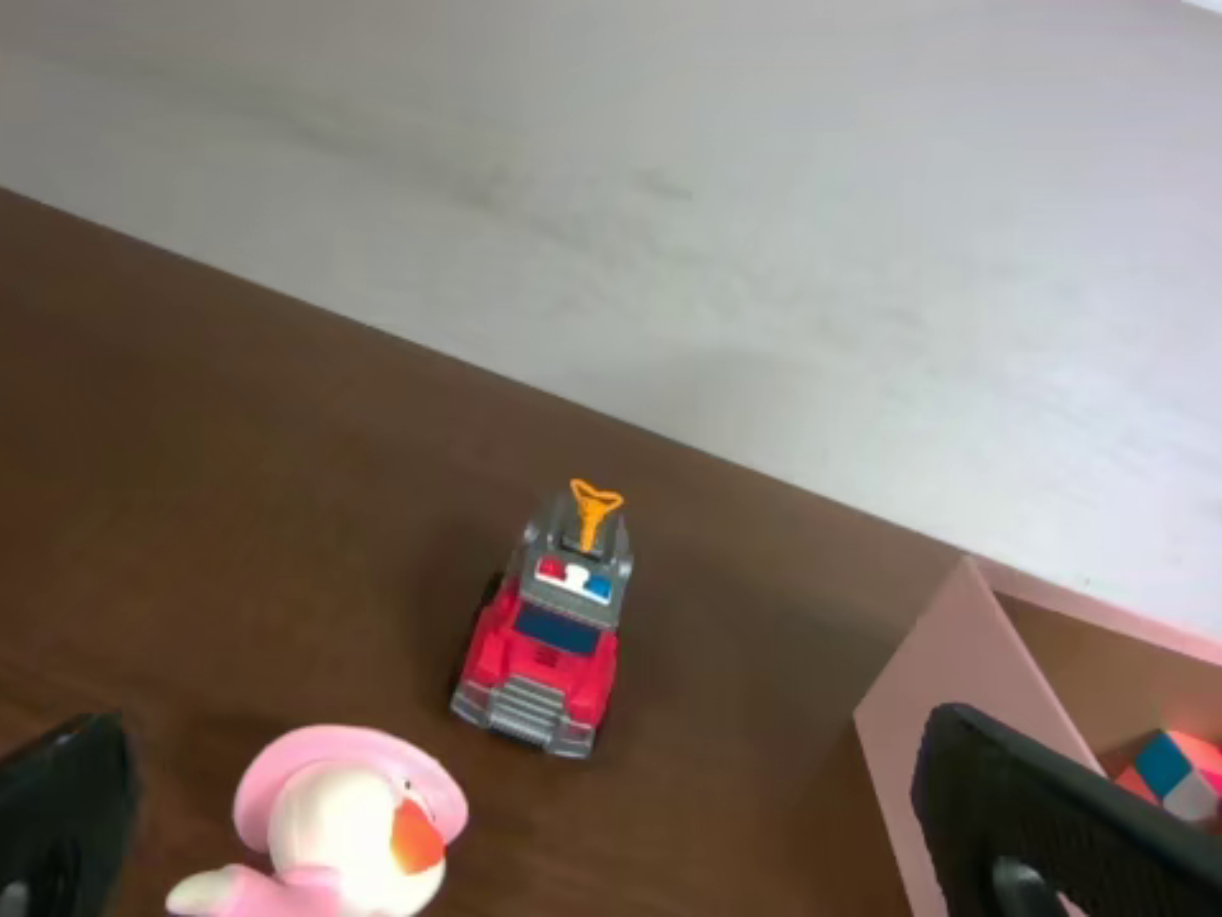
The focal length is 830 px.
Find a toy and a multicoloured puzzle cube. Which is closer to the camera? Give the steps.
Toy: at (543, 650), depth ≈ 31.3 cm
Multicoloured puzzle cube: at (1187, 775), depth ≈ 36.8 cm
Depths: 31.3 < 36.8
Closer: toy
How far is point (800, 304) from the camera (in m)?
0.58
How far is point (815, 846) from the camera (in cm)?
33.1
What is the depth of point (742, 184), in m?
0.55
